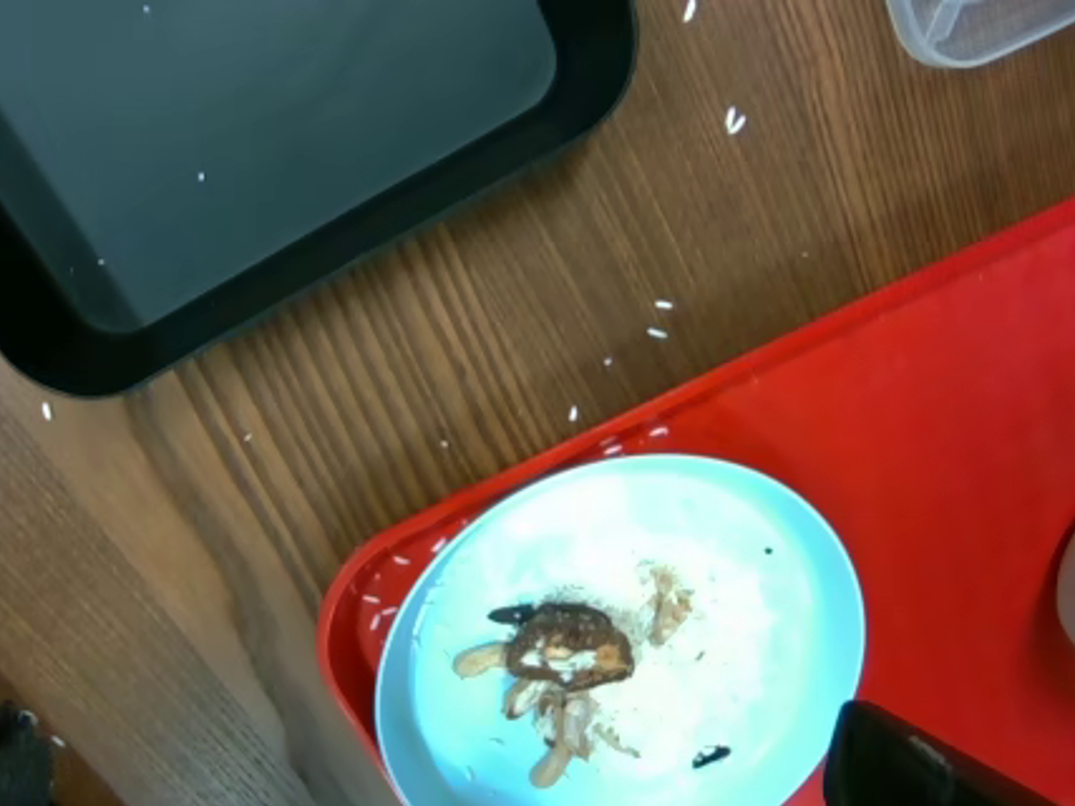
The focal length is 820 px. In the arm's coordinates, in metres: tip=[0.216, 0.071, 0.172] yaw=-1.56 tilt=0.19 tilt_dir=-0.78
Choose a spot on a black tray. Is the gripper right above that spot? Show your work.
Black tray: pixel (210, 152)
Where the gripper would land: (361, 378)
Gap right in the image ≈ -0.043 m
Gap up in the image ≈ 0.070 m
Image right, in the arm's axes = (cos(yaw), sin(yaw)) = (cos(-1.56), sin(-1.56)) = (0.011, -1.000)
Image up, in the arm's axes = (-sin(yaw), cos(yaw)) = (1.000, 0.011)
Move = gap right × image right + gap up × image up = -0.043 × (0.011, -1.000) + 0.070 × (1.000, 0.011) = (0.070, 0.044) m
Goal = tip + move = (0.216, 0.071) + (0.070, 0.044) = (0.286, 0.115) m
Distance to move = √(0.070² + 0.044²) = 0.083 m
Lined up (within 0.02 m)? 0.083 ≥ 0.02, so no
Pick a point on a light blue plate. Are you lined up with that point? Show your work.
Light blue plate: pixel (754, 646)
Where the gripper would land: (361, 378)
Gap right in the image ≈ 0.149 m
Gap up in the image ≈ -0.108 m
Image right, in the arm's axes = (cos(yaw), sin(yaw)) = (cos(-1.56), sin(-1.56)) = (0.011, -1.000)
Image up, in the arm's axes = (-sin(yaw), cos(yaw)) = (1.000, 0.011)
Move = gap right × image right + gap up × image up = 0.149 × (0.011, -1.000) + (-0.108) × (1.000, 0.011) = (-0.106, -0.150) m
Goal = tip + move = (0.216, 0.071) + (-0.106, -0.150) = (0.110, -0.079) m
Distance to move = √((-0.106)² + (-0.150)²) = 0.184 m
Lined up (within 0.02 m)? 0.184 ≥ 0.02, so no
